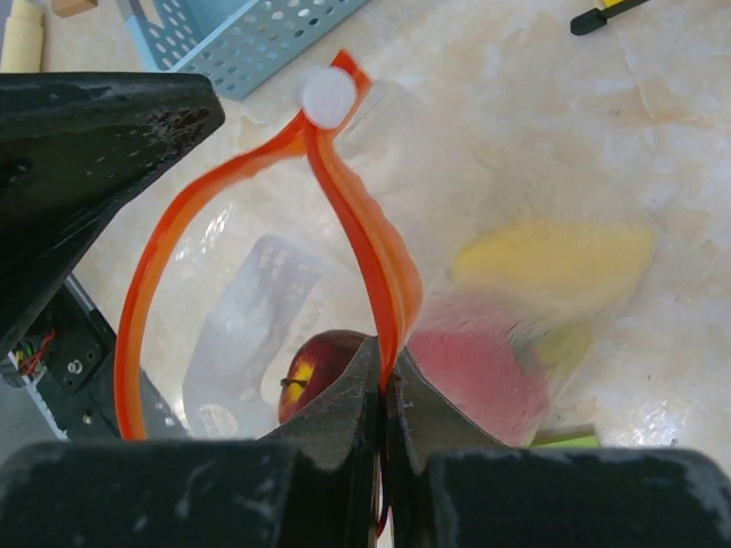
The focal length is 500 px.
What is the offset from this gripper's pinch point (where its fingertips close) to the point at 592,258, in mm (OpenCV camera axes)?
(150, -32, 180)

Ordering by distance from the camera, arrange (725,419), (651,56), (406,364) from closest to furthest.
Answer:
(406,364) < (725,419) < (651,56)

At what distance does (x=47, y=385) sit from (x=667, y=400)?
57.9cm

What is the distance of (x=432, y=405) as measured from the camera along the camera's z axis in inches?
3.60

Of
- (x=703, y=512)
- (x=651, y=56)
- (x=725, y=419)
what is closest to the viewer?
(x=703, y=512)

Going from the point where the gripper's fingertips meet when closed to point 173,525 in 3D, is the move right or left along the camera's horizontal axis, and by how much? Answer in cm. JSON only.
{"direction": "left", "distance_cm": 1.8}

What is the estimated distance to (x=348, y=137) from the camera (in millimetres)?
406

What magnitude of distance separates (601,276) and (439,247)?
117mm

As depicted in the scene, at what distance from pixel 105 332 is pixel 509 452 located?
1.811ft

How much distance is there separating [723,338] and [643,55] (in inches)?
7.62

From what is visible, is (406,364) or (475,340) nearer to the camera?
(406,364)

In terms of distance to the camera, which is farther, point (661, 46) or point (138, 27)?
point (138, 27)

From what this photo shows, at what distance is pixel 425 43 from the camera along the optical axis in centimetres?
38.1

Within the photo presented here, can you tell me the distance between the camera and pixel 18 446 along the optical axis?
1.823ft

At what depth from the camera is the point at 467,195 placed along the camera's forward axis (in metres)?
0.365

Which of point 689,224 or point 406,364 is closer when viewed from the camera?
point 406,364

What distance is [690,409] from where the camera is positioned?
0.304 m

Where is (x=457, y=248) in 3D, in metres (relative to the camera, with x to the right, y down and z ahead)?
(0.069, -0.019, 0.368)

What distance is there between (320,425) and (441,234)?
303 mm

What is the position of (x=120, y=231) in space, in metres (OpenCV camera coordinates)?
(-0.243, -0.043, 0.507)

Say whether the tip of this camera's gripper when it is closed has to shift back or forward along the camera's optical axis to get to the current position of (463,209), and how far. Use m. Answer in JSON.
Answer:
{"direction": "forward", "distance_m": 0.218}

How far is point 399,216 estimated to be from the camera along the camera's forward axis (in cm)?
38.7

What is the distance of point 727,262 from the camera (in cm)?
29.7

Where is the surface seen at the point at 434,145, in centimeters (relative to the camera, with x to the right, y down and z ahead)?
(5.3, -9.8, 37.6)

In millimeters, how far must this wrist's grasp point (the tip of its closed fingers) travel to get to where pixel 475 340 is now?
212

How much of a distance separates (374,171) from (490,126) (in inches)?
3.81

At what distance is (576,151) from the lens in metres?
0.334
